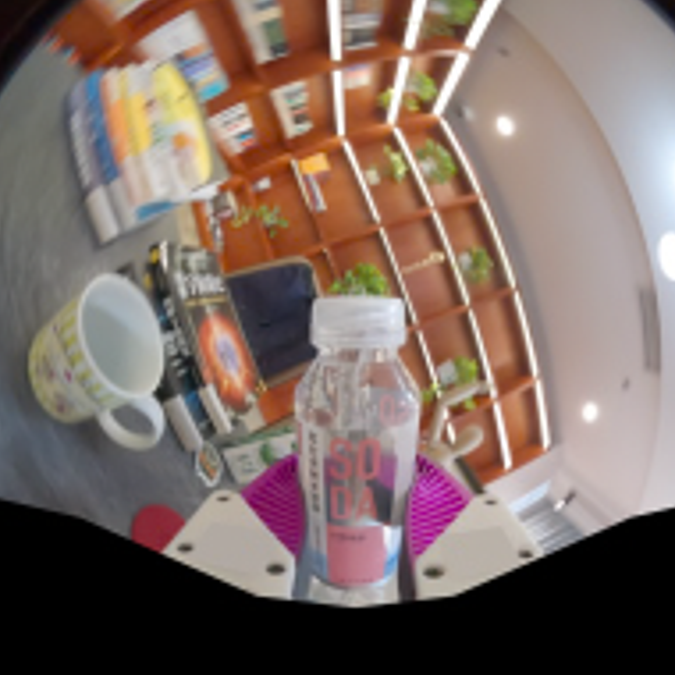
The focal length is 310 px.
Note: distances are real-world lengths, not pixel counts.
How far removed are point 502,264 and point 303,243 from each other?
1638 millimetres

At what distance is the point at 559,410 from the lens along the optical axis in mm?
2300

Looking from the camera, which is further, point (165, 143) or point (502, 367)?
point (502, 367)

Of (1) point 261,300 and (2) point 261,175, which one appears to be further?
(2) point 261,175

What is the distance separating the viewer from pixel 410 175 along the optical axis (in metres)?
2.262

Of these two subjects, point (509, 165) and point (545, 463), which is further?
point (545, 463)

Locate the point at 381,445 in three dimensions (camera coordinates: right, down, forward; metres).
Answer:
(0.014, 0.035, 0.094)

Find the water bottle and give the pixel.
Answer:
[357,428]

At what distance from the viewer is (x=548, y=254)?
6.065 ft

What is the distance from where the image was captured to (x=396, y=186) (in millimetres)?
2292

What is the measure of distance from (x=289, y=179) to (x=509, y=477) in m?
3.368

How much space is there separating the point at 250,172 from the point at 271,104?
2.141 feet

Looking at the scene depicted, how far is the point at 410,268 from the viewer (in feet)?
7.655

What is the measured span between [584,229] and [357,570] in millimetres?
2172

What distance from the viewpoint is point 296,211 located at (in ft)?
7.774

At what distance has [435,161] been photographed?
207.5 centimetres

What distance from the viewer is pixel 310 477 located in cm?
10.0

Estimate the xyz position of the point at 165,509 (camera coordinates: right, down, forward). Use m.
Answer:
(-0.163, 0.161, 0.220)
